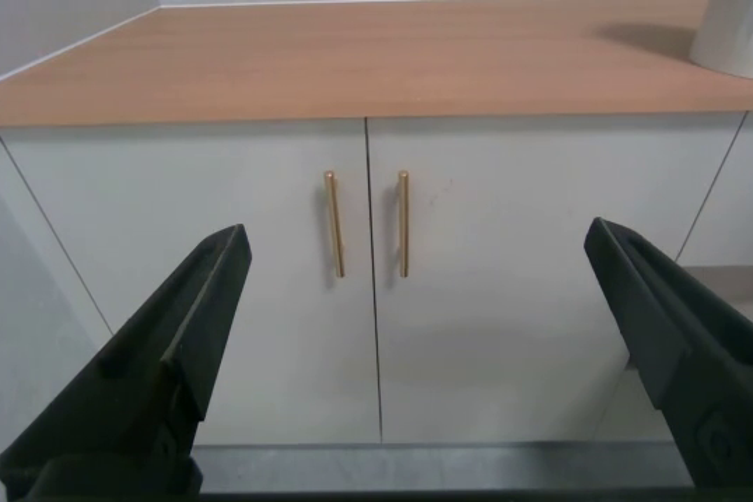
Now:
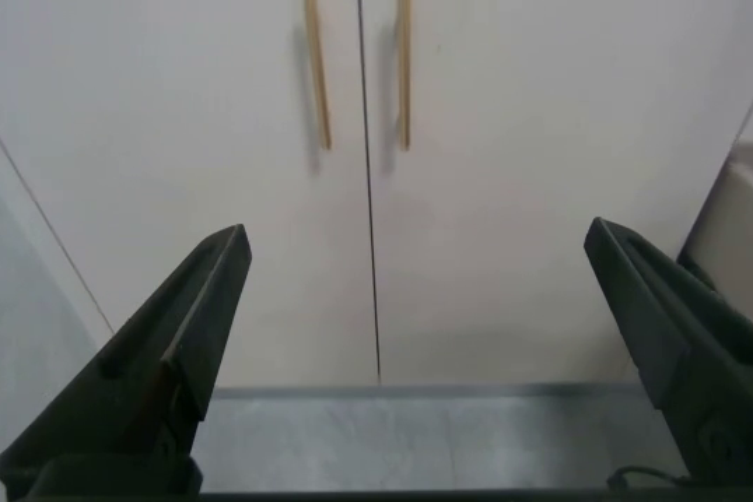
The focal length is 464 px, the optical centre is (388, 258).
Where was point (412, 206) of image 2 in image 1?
[410, 311]
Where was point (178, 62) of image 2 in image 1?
[219, 213]
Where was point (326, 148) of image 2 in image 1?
[340, 276]
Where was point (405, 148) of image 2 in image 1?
[404, 275]
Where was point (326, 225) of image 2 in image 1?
[338, 324]
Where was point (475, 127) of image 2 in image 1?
[463, 257]
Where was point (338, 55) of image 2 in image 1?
[350, 209]
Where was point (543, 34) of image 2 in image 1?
[517, 195]
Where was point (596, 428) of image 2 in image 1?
[574, 477]
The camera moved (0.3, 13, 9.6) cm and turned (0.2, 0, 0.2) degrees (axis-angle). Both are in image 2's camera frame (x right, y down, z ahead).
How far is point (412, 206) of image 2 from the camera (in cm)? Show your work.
In image 1: (410, 311)
Lens distortion: small
Without the rotation = (410, 311) rotated by (-0.2, 0, -0.2) degrees = (410, 313)
Shift in y = 313 - 206 = 107 px
Pixels from centre = 313 - 258 = 55 px
Depth = (focal length * move down - pixels from centre * move ahead) / shift = (464 * 13 - 55 * 9.6) / 107 = (6032 - 528) / 107 = 5504 / 107 = 51.4 cm
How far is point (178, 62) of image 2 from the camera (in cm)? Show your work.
In image 1: (219, 213)
Lens distortion: small
Without the rotation = (219, 213) rotated by (-0.2, 0, -0.2) degrees = (219, 215)
Shift in y = 215 - 62 = 153 px
Pixels from centre = 215 - 258 = -43 px
Depth = (focal length * move down - pixels from centre * move ahead) / shift = (464 * 13 - (-43) * 9.6) / 153 = (6032 - (-412.8)) / 153 = 6444.8 / 153 = 42.1 cm
